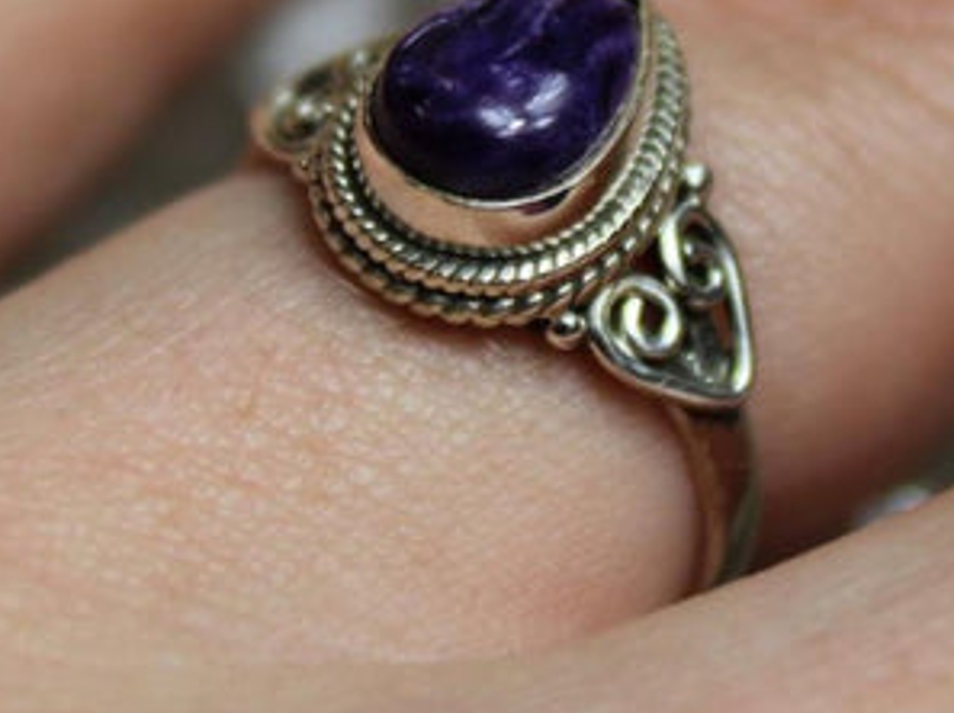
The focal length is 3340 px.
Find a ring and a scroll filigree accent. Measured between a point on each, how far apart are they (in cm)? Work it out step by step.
Ring: at (541, 203), depth ≈ 10.0 cm
Scroll filigree accent: at (679, 313), depth ≈ 10.2 cm
Gap in the image plane ≈ 0.5 cm
Depth gap = 10.2 - 10.0 = 0.2 cm
Straight-line distance = sqrt(gap in the image plane^2 + depth gap^2) = sqrt(0.5^2 + 0.2^2) = 0.5 cm
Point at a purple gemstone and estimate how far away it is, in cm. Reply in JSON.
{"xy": [509, 88], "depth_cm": 9.9}
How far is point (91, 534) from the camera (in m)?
0.099
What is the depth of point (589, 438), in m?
0.104
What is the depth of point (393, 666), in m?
0.099
